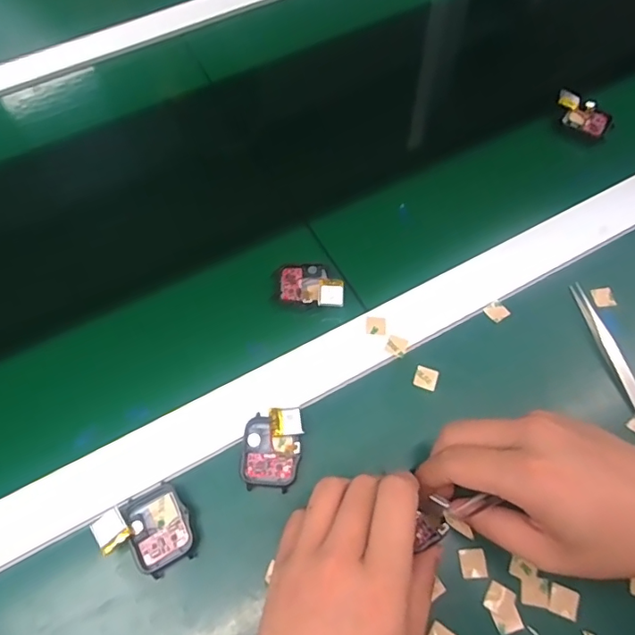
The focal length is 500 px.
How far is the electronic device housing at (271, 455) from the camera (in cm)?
33.1
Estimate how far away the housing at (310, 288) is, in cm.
39.2
